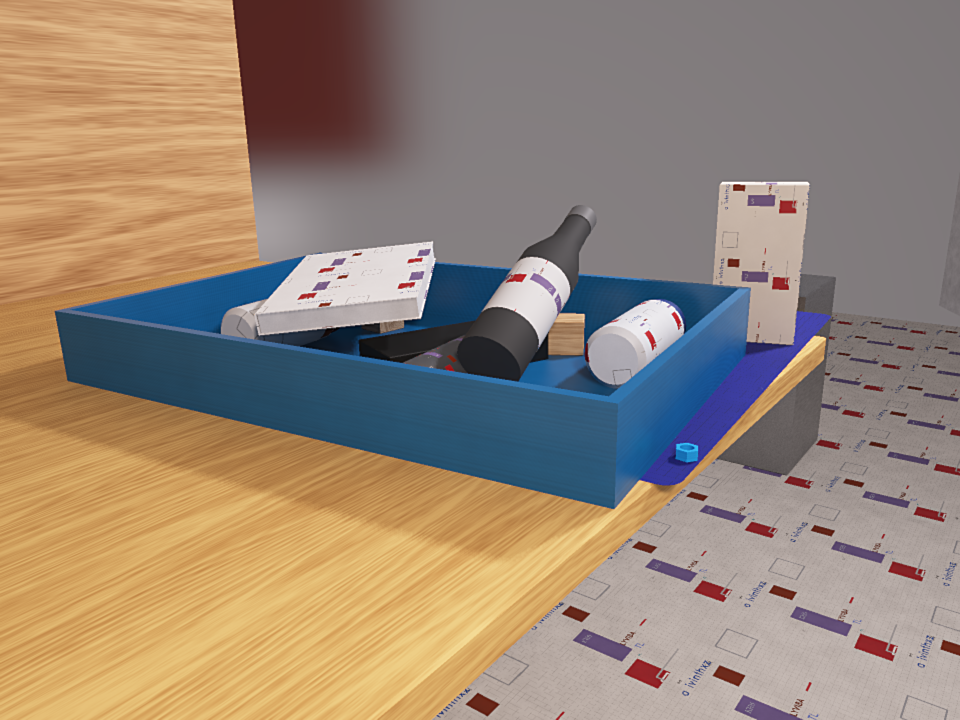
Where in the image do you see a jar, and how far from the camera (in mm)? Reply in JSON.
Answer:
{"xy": [633, 341], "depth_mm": 711}

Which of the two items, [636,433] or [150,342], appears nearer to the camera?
[636,433]

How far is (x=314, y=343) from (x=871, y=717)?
4.673ft

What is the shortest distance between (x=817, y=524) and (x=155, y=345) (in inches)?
85.21

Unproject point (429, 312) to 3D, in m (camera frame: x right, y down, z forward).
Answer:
(-0.067, -0.063, 1.030)

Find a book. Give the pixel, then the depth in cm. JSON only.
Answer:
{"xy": [350, 289], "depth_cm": 80.6}

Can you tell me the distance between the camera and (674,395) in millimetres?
609

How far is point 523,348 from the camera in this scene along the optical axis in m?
0.650

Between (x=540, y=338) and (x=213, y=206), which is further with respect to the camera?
(x=213, y=206)

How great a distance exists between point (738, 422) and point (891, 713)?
4.242 feet

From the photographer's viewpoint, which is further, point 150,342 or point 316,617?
point 150,342

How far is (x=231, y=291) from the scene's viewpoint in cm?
96.7

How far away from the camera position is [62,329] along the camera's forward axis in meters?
0.784

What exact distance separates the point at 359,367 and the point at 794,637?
1639 mm

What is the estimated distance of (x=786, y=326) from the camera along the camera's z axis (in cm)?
87.2

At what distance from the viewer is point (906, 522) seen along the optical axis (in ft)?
7.702

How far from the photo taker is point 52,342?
3.135ft

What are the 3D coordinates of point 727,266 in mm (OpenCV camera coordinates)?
(281, -106, 876)

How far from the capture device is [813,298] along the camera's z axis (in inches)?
100.92
